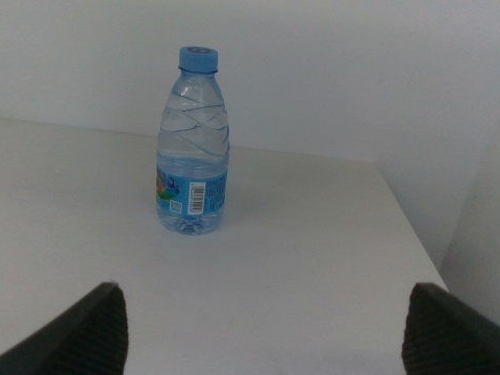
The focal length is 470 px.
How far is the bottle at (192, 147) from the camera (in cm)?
43.0
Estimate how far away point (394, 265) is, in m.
0.450
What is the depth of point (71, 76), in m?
0.604
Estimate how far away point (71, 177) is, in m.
0.528
